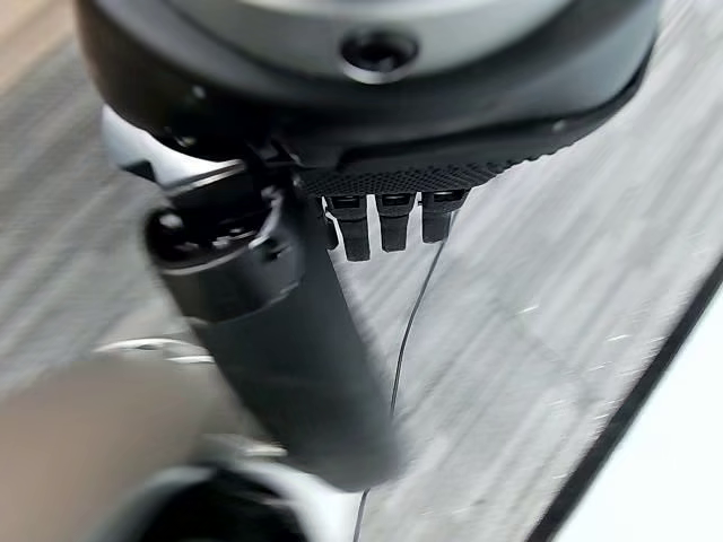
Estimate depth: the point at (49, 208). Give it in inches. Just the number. 18.3
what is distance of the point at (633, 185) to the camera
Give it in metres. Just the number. 0.658
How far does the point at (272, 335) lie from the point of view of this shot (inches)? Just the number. 2.8
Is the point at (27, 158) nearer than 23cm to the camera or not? nope
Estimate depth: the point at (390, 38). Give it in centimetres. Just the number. 4.1
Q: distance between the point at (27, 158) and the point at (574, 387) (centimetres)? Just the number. 91.3
